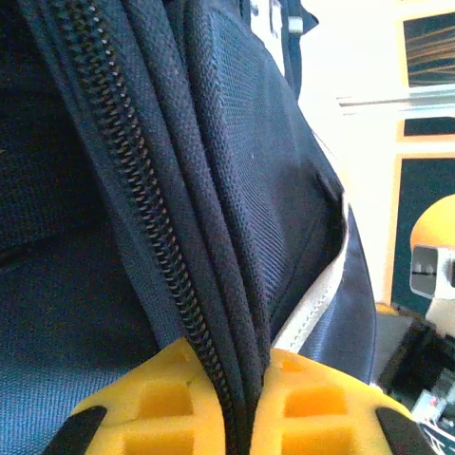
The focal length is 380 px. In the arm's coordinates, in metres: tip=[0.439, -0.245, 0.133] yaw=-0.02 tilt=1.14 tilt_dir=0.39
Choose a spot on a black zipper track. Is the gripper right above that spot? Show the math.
Black zipper track: at (142, 218)
Going straight down, the gripper lands at: (121, 340)
Offset right in the image ≈ -0.028 m, after correcting for the viewing angle (in raw pixels, the point is right of the landing spot)
Offset up in the image ≈ 0.038 m
Image right, in the arm's axes = (cos(yaw), sin(yaw)) = (cos(-0.02), sin(-0.02)) = (1.000, -0.020)
Image up, in the arm's axes = (-sin(yaw), cos(yaw)) = (0.020, 1.000)
Move = offset right · image right + offset up · image up = -0.028 · (1.000, -0.020) + 0.038 · (0.020, 1.000) = (-0.027, 0.039) m
Target = tip + move = (0.439, -0.245) + (-0.027, 0.039) = (0.412, -0.206) m
Length of the move = √((-0.027)² + 0.039²) = 0.047 m
Lined up (within 0.02 m)? 0.047 ≥ 0.02, so no
